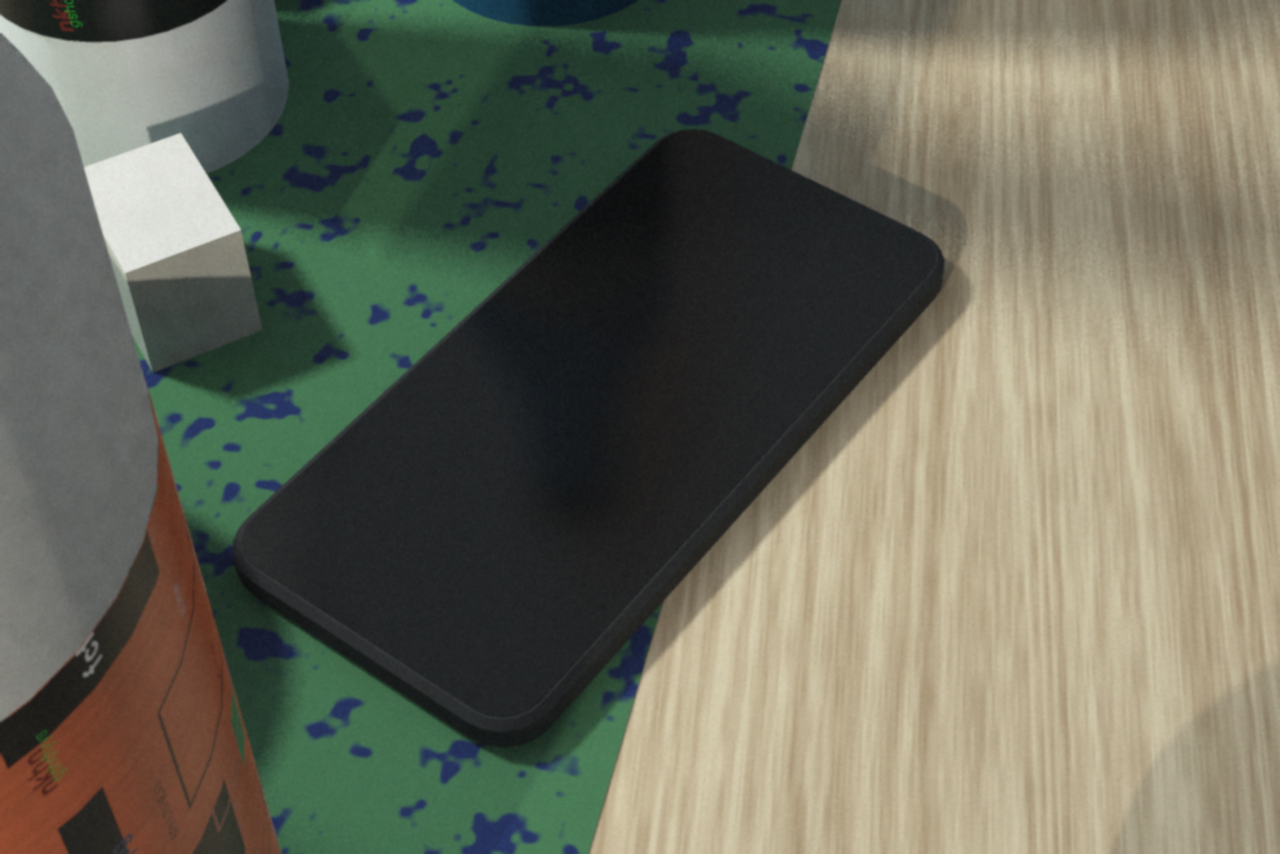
From where this photo was taken, how far away is the block at (x=173, y=252)? Roughly is fine. It's 0.40 metres away.
How far into the scene is the spot at pixel (x=321, y=112), counting from the camera? Roughly is fine. Estimated at 0.47 metres.
Taking depth into account, what's the distance between the phone at (x=587, y=433) and the block at (x=173, y=252)? Roughly is fine. approx 0.09 metres
Looking at this photo, what's the depth of the phone at (x=587, y=433)? Roughly is fine. Somewhere near 0.40 metres.
Work out how far the spot at pixel (x=493, y=438) is from the camera's viewpoint. Roughly is fine. Somewhere near 0.40 metres.
Kindly provide the distance between the spot at pixel (x=321, y=112) and the spot at pixel (x=821, y=424). Roughly is fine. roughly 0.14 metres
camera to the spot at pixel (x=266, y=480) distance pls
Roughly is fine. I'd estimate 0.40 metres.
